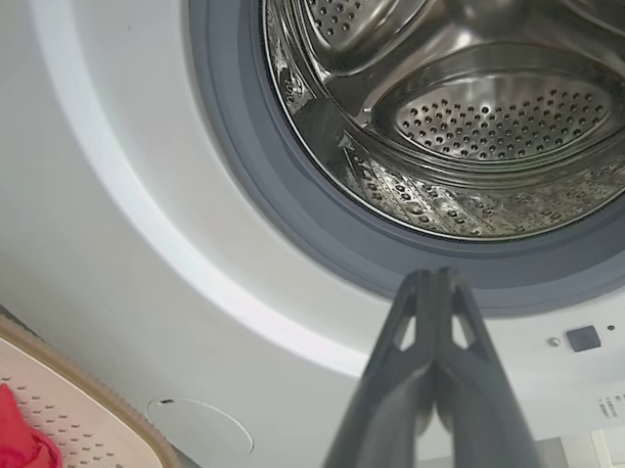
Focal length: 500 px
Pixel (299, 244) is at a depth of 37.9 cm.
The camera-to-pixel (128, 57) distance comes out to 33.8 cm.
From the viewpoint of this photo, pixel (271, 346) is 42.4 cm away.
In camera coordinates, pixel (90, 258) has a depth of 42.7 cm.
